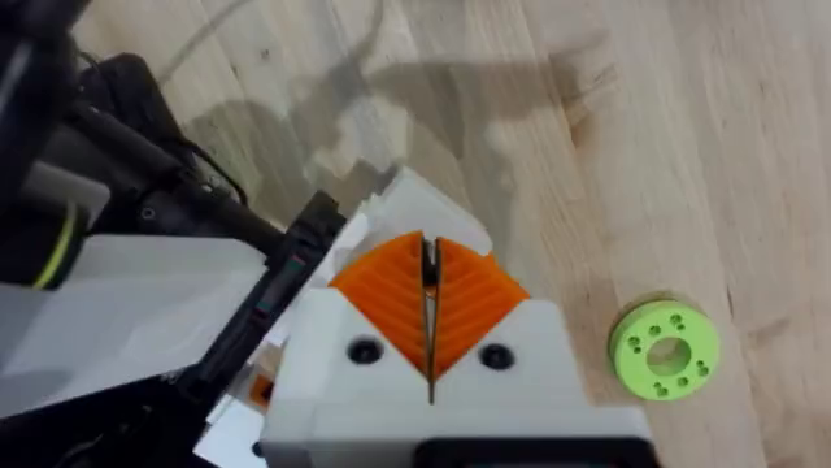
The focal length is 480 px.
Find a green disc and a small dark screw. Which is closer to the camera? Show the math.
Green disc: at (665, 337), depth ≈ 41.7 cm
Small dark screw: at (497, 359), depth ≈ 12.9 cm
Comparison: 12.9 < 41.7
Closer: small dark screw
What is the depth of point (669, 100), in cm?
36.7
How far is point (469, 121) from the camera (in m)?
0.371
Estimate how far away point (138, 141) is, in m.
0.208
